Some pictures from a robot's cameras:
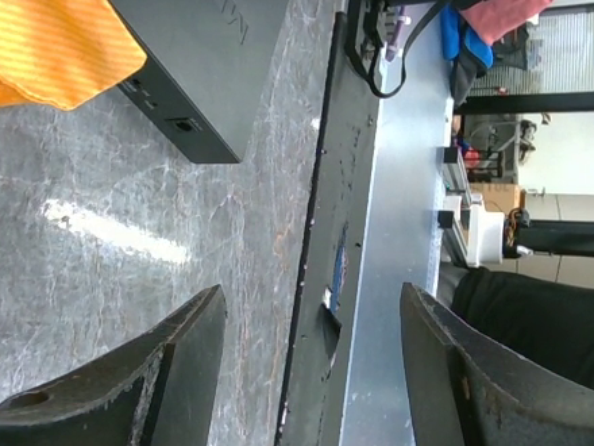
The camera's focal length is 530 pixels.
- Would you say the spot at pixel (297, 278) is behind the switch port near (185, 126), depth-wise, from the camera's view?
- Yes.
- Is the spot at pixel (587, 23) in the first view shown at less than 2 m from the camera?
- No.
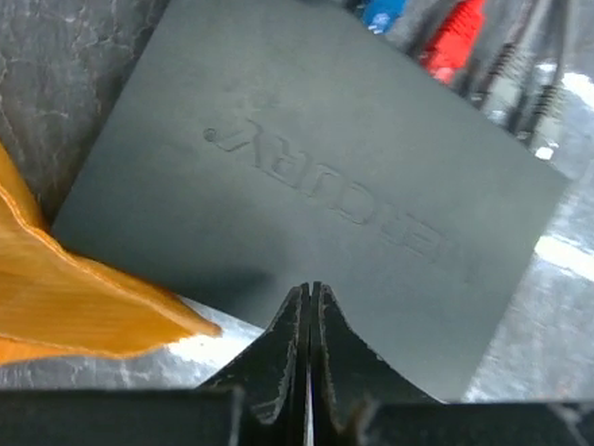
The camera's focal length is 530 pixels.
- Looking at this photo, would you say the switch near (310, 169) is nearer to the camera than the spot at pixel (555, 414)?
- No.
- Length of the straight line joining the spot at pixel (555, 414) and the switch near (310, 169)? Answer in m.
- 0.136 m.
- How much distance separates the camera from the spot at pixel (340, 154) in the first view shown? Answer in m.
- 0.421 m.
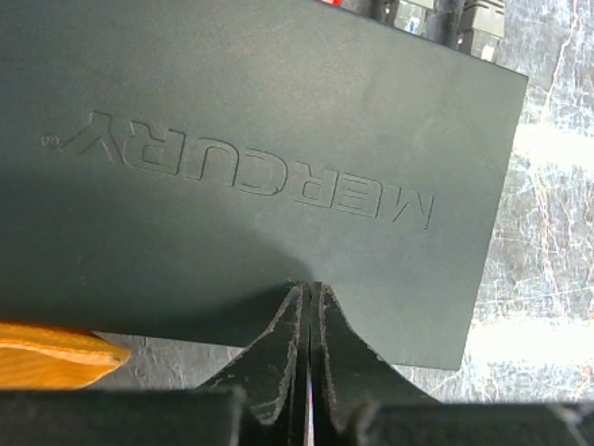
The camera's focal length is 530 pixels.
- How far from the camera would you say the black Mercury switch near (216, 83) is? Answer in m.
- 0.140 m.
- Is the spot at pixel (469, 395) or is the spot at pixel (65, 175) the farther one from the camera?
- The spot at pixel (469, 395).
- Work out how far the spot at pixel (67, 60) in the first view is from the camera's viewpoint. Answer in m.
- 0.158 m.
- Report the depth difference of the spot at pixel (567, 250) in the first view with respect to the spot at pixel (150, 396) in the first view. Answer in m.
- 0.922 m.
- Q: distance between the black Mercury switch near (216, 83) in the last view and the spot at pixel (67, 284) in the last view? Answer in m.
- 0.064 m.
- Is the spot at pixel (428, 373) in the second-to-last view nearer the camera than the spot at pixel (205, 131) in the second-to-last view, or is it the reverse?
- The spot at pixel (205, 131) in the second-to-last view.
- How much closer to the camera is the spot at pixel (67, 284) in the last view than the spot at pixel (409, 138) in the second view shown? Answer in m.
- 0.041 m.
